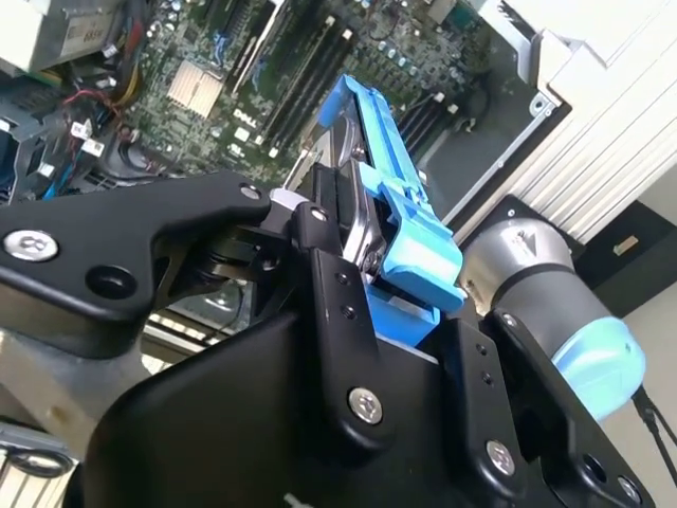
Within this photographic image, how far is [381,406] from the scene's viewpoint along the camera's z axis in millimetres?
71

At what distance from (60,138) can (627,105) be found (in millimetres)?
605

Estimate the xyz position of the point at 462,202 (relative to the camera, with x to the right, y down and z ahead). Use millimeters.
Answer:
(114, -45, 378)

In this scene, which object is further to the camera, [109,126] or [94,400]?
[109,126]

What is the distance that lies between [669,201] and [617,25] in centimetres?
107.5

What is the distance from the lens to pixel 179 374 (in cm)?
6.6

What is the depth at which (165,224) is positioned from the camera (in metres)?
0.084

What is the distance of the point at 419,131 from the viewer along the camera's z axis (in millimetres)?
476

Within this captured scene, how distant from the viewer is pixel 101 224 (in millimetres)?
75

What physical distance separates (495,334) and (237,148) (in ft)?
1.358

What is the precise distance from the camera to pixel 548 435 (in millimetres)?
99

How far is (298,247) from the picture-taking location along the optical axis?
0.338ft

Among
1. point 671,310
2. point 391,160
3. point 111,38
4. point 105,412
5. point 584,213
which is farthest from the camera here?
point 671,310

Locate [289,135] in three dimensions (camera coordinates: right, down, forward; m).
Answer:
(-0.053, -0.130, 0.471)

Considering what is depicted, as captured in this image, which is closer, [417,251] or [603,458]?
[603,458]

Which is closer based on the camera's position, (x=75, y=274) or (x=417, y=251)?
(x=75, y=274)

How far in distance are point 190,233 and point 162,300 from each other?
2.0 cm

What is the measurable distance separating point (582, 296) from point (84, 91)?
21.00 inches

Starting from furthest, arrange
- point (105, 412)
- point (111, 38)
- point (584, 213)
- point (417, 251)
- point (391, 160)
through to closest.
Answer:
point (584, 213) > point (111, 38) > point (391, 160) > point (417, 251) > point (105, 412)

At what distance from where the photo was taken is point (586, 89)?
292 millimetres

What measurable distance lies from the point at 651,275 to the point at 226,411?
1337 millimetres

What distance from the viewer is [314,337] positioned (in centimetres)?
7.9

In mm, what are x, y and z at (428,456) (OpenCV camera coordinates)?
(17, 38, 77)
